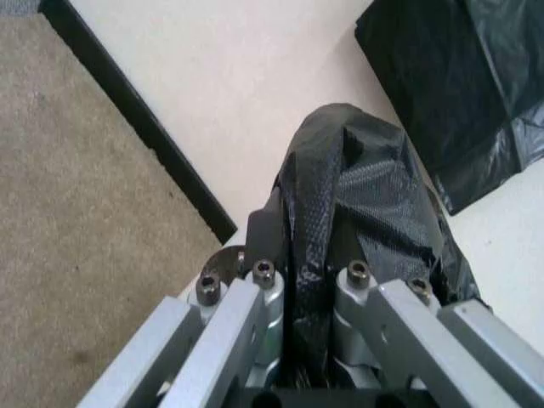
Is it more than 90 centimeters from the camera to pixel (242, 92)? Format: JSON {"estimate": false}
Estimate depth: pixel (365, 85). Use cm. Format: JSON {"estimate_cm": 45.4}
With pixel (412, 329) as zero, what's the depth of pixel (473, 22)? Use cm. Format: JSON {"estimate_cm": 29.3}
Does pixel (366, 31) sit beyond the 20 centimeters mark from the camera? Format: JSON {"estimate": true}
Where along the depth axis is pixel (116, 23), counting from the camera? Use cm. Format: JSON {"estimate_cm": 49.3}
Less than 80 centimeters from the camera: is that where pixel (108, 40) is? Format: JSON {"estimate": true}
